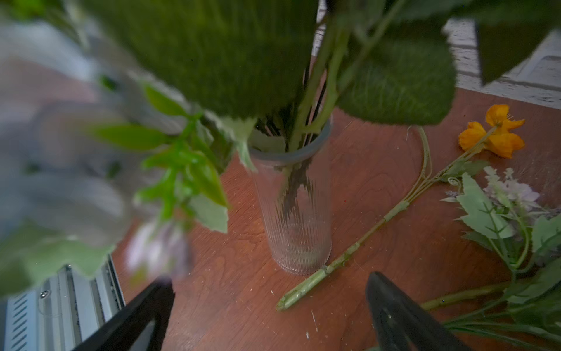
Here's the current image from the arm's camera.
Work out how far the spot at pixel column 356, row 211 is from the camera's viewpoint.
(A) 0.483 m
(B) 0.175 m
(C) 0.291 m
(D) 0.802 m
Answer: (C) 0.291 m
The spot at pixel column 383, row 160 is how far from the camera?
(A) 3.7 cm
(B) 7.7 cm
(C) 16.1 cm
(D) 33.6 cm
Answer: (D) 33.6 cm
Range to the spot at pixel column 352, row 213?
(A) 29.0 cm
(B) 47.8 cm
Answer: (A) 29.0 cm
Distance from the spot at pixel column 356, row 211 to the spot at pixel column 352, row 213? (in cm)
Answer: 0.6 cm
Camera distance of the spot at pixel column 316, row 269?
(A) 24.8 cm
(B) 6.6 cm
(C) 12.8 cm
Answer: (A) 24.8 cm
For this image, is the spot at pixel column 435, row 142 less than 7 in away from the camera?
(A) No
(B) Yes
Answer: (A) No
